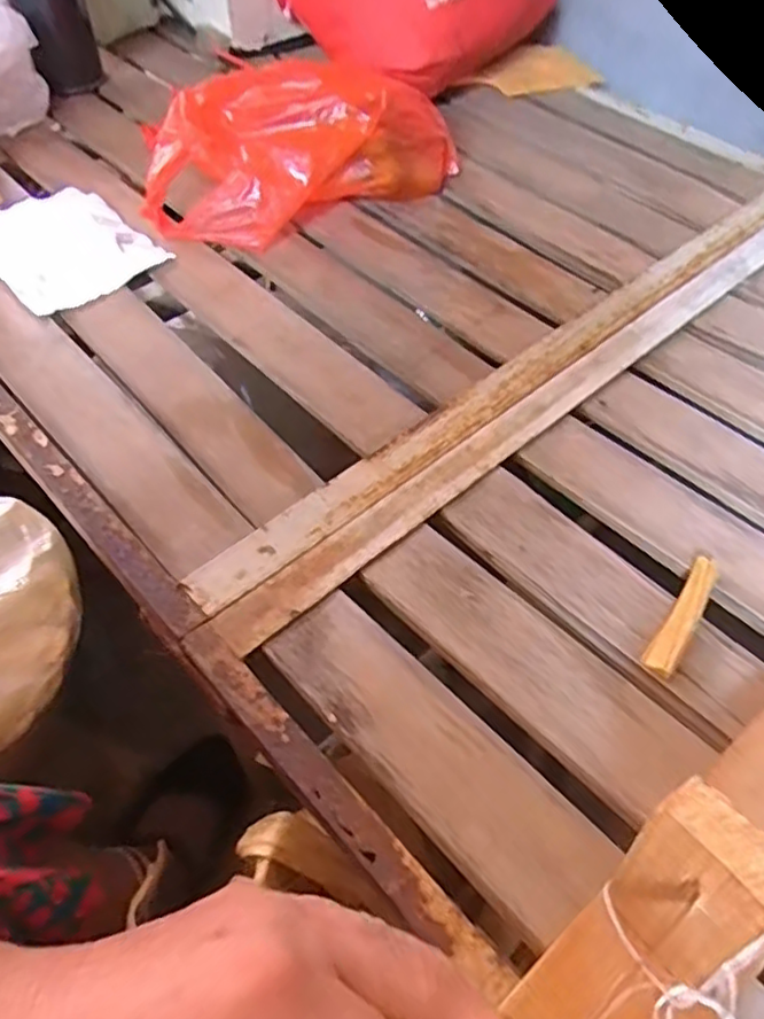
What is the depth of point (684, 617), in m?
0.398
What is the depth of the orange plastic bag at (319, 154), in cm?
65.6
